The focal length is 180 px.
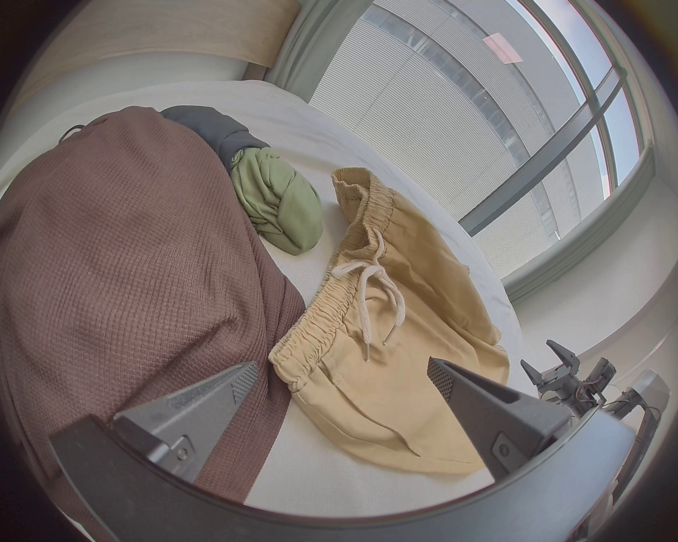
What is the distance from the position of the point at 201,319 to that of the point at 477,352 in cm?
40.1

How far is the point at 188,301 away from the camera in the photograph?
7.5 cm

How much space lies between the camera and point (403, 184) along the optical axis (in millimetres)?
638

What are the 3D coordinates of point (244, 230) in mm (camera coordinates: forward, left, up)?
(129, 73, 31)

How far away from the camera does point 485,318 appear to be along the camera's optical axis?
249mm

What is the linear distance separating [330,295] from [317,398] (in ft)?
0.271

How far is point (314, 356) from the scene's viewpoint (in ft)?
0.391

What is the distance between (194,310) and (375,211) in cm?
17.8

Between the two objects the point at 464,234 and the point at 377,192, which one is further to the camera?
the point at 464,234

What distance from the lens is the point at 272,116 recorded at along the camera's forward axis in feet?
1.170

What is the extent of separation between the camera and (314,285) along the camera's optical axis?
0.572ft

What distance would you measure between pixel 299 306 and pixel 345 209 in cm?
15.6

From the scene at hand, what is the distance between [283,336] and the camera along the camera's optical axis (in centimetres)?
12.5

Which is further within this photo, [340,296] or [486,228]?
[486,228]

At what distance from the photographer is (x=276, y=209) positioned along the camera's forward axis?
0.166 m

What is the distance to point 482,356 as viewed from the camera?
272mm

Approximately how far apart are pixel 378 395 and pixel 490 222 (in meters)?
1.453

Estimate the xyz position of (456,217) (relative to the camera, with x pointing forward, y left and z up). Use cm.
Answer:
(124.1, -91.5, 41.5)

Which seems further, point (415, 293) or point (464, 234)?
point (464, 234)

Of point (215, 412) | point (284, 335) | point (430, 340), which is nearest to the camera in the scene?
point (215, 412)

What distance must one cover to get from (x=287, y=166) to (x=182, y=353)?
0.628 feet

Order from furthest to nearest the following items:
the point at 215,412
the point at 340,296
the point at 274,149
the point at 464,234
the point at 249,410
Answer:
the point at 464,234 > the point at 274,149 > the point at 340,296 > the point at 249,410 > the point at 215,412

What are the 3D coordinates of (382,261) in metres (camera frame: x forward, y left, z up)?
(0.202, -0.049, 0.011)
